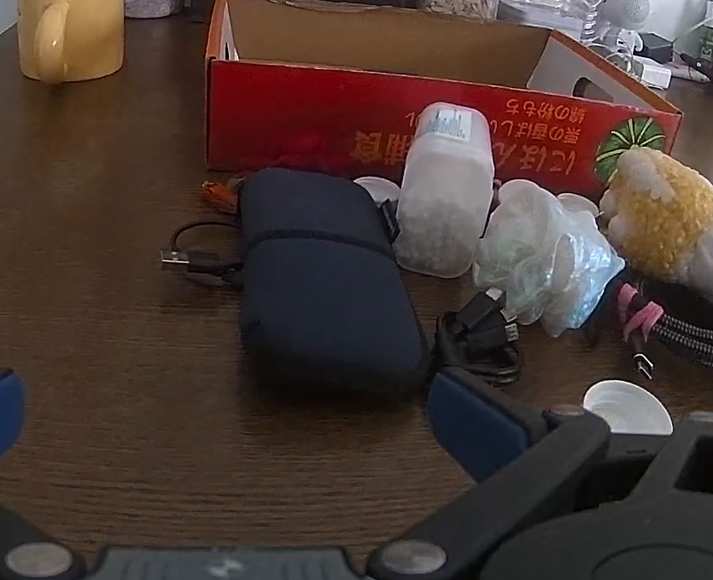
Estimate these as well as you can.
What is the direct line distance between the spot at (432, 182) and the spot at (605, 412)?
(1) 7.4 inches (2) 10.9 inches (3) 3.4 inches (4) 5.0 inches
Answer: 4
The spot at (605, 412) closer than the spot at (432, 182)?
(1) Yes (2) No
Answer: 1
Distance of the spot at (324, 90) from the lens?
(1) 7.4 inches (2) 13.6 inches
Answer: 2
